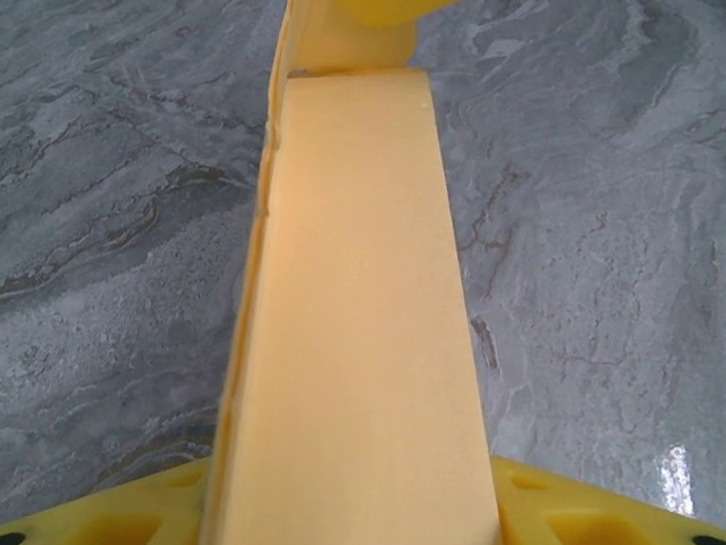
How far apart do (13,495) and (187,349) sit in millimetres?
76

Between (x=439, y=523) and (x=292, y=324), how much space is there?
3.6cm

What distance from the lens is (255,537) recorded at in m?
0.062

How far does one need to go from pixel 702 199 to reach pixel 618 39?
16.1cm

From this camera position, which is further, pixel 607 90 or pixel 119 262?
pixel 607 90

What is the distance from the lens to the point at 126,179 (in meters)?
0.279

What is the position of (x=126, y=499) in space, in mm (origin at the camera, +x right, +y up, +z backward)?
(-34, -32, -71)

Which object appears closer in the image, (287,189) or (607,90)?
(287,189)

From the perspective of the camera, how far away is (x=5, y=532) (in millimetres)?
62

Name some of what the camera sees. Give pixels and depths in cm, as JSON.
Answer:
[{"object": "box", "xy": [355, 315], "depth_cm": 8.5}]

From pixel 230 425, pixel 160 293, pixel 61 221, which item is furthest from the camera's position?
pixel 61 221

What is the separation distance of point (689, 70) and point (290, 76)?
1.002ft

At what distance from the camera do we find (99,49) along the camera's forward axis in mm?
379

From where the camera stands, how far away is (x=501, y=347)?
203 mm

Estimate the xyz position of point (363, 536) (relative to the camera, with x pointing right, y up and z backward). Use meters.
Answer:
(0.000, -0.033, -0.063)

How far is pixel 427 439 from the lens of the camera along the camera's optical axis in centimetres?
7.2

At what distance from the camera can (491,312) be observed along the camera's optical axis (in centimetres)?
21.4

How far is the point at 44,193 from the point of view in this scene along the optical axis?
273mm
